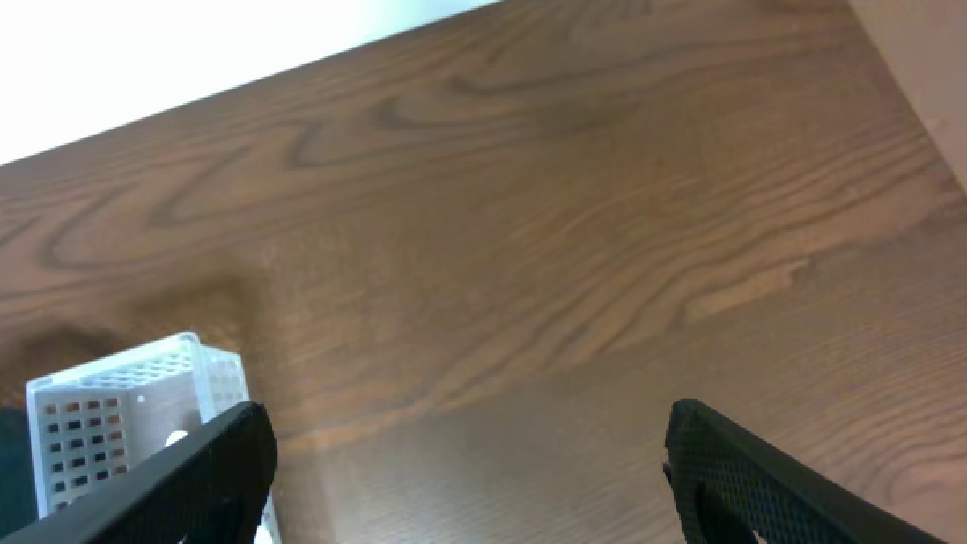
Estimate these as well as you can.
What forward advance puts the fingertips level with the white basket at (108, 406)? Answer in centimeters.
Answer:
25.6 centimetres
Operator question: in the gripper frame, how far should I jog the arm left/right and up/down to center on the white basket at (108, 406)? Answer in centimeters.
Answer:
Left 28.7 centimetres, then down 21.7 centimetres
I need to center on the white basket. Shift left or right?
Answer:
Left
